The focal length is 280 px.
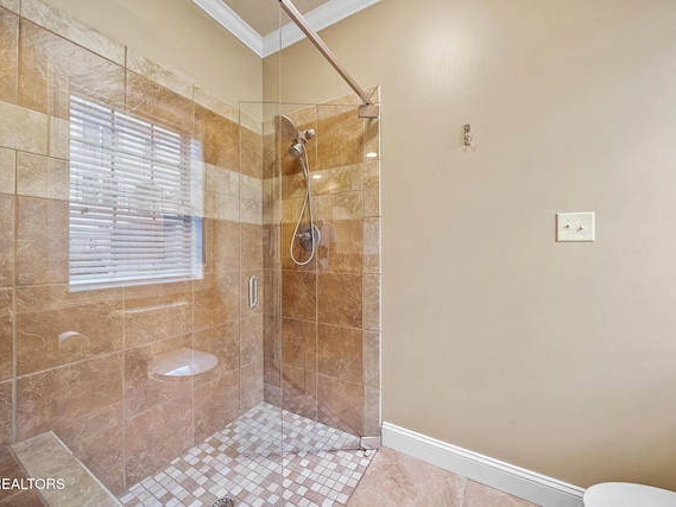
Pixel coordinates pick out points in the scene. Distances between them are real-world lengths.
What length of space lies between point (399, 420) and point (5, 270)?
176cm

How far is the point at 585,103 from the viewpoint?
3.53 feet

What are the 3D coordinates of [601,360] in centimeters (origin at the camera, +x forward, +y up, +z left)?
(107, -42, -103)

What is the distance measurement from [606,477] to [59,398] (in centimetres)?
210

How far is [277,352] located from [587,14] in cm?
220

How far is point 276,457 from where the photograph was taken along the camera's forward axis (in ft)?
4.66

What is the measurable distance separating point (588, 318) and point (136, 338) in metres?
1.91

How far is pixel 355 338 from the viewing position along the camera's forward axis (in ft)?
5.14

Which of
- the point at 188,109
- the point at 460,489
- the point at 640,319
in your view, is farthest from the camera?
the point at 188,109

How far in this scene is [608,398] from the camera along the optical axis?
1.07 metres

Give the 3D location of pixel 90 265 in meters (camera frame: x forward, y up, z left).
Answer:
(1.11, -0.05, 1.00)

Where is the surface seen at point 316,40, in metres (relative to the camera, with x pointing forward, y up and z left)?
(1.20, 0.93, 0.09)

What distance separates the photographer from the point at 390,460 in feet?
4.64

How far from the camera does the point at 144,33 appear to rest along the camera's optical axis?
4.20ft

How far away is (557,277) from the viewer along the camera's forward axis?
1135 millimetres

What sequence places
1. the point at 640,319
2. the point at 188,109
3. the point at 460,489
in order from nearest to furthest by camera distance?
1. the point at 640,319
2. the point at 460,489
3. the point at 188,109

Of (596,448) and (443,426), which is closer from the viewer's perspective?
(596,448)

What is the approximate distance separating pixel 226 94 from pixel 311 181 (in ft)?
2.40

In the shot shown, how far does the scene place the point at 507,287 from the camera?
4.01 feet

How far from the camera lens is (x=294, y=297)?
174 cm

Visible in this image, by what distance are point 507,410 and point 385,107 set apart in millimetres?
1593

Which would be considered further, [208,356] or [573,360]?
[208,356]

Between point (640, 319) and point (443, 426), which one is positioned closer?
point (640, 319)
